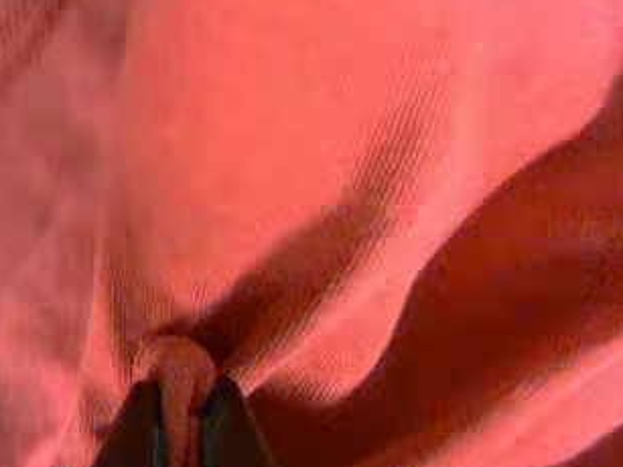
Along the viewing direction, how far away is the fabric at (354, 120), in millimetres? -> approx. 130 millimetres
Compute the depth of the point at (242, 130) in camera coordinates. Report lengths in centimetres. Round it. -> approx. 13 centimetres
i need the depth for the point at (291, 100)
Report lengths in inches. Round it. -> approx. 5 inches
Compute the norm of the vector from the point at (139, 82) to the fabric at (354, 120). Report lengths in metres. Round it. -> approx. 0.04 metres
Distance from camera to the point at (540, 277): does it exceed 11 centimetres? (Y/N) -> Y
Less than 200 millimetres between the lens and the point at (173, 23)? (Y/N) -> Y
